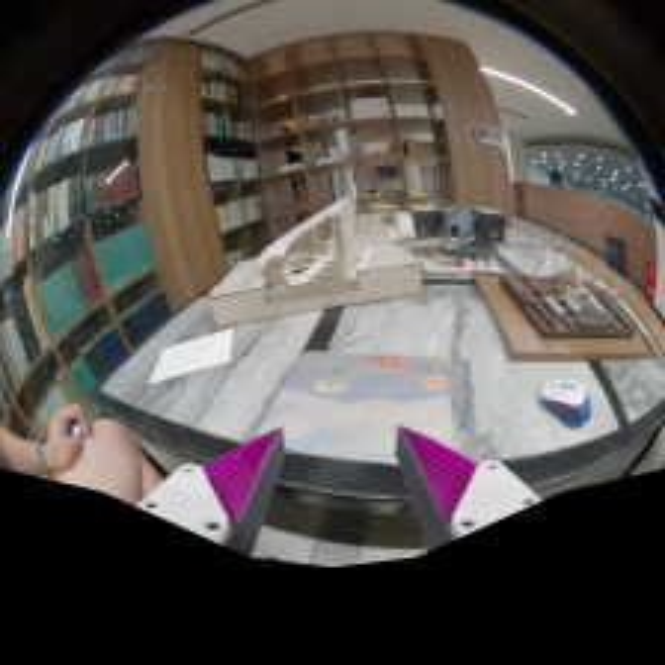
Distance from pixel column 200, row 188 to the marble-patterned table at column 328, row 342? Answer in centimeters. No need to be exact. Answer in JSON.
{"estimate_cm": 200}
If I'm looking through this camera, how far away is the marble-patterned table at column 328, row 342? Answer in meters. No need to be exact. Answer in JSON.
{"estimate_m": 0.51}
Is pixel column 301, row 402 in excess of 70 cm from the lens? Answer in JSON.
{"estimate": false}
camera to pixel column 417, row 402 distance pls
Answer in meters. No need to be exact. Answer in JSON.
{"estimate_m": 0.34}
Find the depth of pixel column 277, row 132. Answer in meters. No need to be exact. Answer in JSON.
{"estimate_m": 2.87}
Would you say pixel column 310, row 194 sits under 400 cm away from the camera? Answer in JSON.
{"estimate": true}
